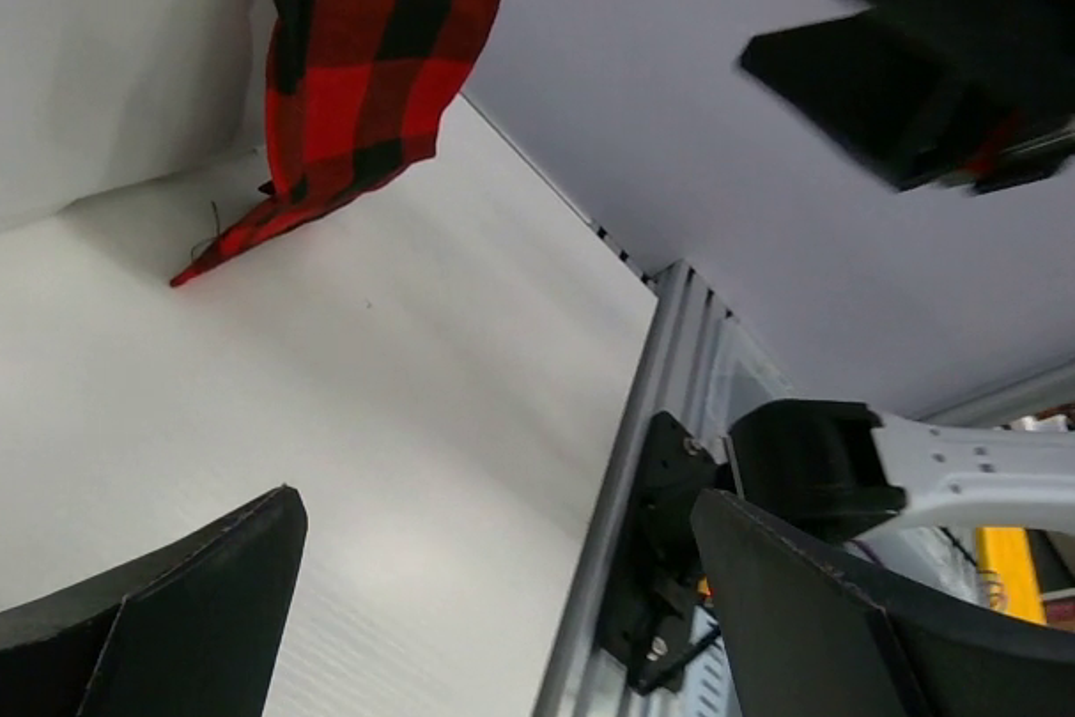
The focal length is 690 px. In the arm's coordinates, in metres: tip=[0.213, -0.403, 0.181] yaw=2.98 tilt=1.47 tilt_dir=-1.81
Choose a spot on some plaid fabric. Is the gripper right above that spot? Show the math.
Plaid fabric: pixel (369, 68)
Going straight down, the gripper lands at: (221, 666)
Gap right in the picture: about -0.036 m (measured parallel to the ground, though from here the point appears right of the landing spot)
Gap up in the picture: about 0.189 m
Picture right, in the arm's axes = (cos(yaw), sin(yaw)) = (cos(2.98), sin(2.98)) = (-0.987, 0.161)
Picture up, in the arm's axes = (-sin(yaw), cos(yaw)) = (-0.161, -0.987)
Move = gap right * picture right + gap up * picture up = -0.036 * (-0.987, 0.161) + 0.189 * (-0.161, -0.987) = (0.005, -0.192) m
New position = tip + move = (0.213, -0.403) + (0.005, -0.192) = (0.218, -0.595) m
Length of the move = sqrt(0.005^2 + (-0.192)^2) = 0.192 m
Lined up (within 0.02 m)? 0.192 >= 0.02, so no
